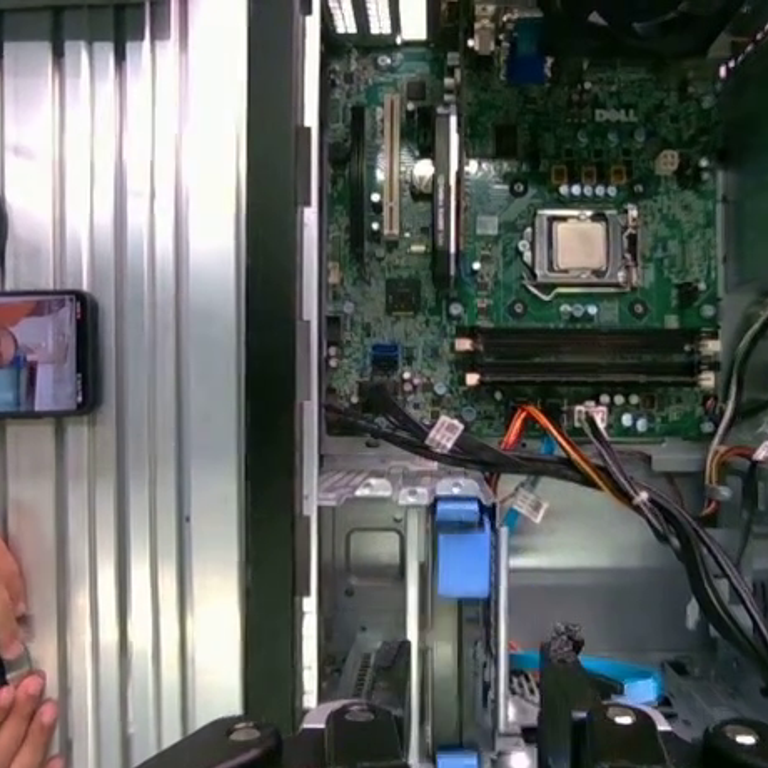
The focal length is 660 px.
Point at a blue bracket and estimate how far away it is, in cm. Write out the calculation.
Pixel: (461, 518)
Edges: (463, 498), (463, 598)
Size in the image = 598 − 498 = 100 px
Real size ≈ 4.1 cm
Distance = focal length × real size / size in the image = 660 × 4.1 / 100 = 27.1 cm
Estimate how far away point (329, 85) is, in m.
0.406
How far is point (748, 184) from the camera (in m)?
0.387
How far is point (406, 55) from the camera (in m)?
0.408
